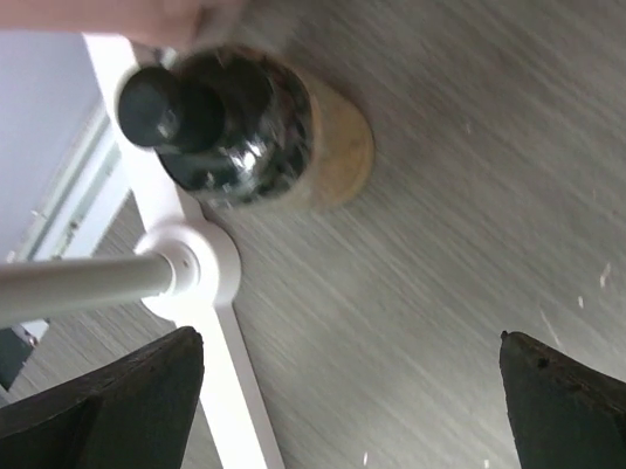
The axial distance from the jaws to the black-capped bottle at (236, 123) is 6.5cm.
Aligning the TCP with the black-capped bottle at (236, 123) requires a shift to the left.
